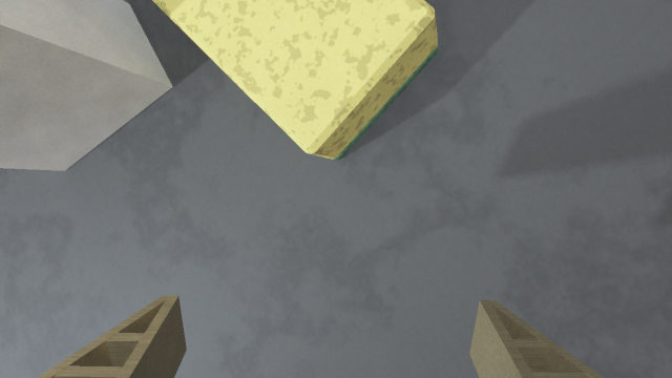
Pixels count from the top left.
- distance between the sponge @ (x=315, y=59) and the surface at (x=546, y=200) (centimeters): 9
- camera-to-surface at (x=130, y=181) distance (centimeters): 18
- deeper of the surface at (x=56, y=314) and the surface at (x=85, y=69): surface at (x=56, y=314)
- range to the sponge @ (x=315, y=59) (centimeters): 12
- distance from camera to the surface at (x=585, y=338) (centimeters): 13
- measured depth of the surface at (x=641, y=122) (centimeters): 13
